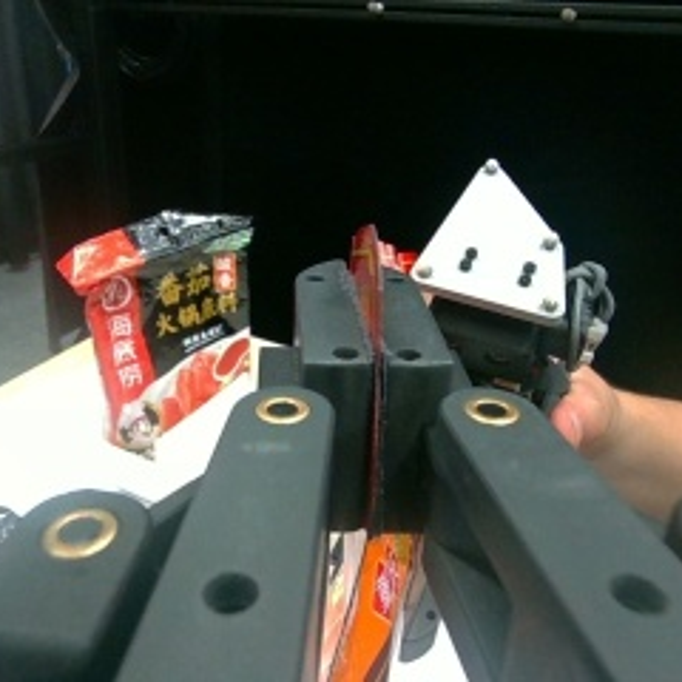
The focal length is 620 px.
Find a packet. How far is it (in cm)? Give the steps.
Position in the image: (157, 274)
Endpoints: (146, 219), (200, 405)
Size in pixels = √((200 - 146)² + (405 - 219)²) = 194 px
Actual size ≈ 15.3 cm
Distance = focal length × actual size / size in pixels = 620 × 15.3 / 194 = 48.9 cm
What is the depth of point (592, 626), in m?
0.047
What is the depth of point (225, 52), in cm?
113.1
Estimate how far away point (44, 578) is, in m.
0.052
